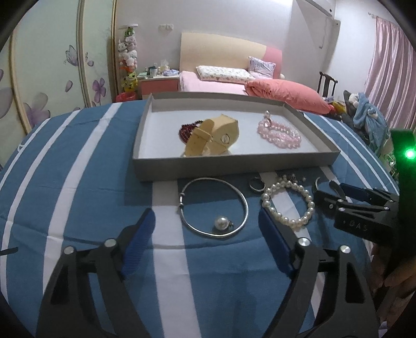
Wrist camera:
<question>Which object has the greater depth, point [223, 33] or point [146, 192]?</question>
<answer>Point [223, 33].</answer>
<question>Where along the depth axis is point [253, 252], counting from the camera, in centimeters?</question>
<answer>12.6 centimetres.</answer>
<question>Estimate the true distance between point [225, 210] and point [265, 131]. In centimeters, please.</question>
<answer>17.4 centimetres.</answer>
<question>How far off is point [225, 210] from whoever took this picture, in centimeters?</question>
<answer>15.5 centimetres.</answer>
